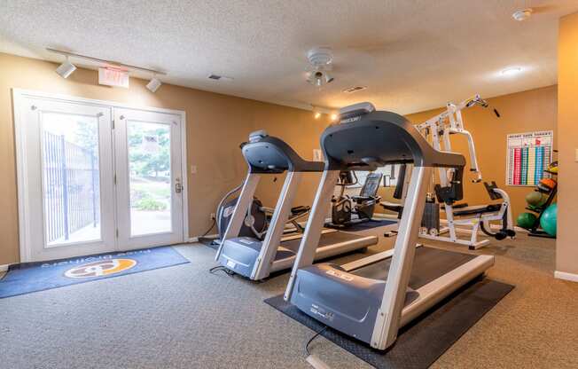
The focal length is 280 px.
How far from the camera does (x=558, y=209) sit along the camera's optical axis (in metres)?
2.76

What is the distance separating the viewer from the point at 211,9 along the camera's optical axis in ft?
8.05

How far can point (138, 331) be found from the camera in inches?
77.0

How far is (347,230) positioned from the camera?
5492mm

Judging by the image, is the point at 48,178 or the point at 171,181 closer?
the point at 48,178

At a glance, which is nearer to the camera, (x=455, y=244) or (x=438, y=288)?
(x=438, y=288)

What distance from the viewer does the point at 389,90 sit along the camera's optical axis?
4.91m

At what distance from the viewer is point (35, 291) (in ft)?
8.70

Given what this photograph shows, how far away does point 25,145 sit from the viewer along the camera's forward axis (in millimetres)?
3389

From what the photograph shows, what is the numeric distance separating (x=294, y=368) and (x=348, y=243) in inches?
87.6

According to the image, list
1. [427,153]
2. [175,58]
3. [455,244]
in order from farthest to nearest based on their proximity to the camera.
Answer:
1. [455,244]
2. [175,58]
3. [427,153]

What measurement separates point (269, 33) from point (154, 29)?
1.12 metres

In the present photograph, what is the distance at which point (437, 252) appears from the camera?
10.2ft

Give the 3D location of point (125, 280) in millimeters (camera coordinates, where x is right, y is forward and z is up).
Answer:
(-1689, 2916, -993)

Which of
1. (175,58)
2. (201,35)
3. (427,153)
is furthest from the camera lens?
(175,58)

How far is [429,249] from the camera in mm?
3229

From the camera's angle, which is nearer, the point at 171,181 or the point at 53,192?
the point at 53,192

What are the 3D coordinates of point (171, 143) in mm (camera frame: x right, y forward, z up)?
(-1847, 4441, 648)

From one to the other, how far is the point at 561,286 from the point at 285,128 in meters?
4.64

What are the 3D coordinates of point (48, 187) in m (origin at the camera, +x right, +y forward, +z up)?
(-3.04, 3.56, -0.04)

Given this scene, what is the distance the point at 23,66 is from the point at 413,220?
454cm

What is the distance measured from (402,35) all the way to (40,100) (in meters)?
4.30

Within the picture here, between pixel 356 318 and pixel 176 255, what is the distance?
112 inches
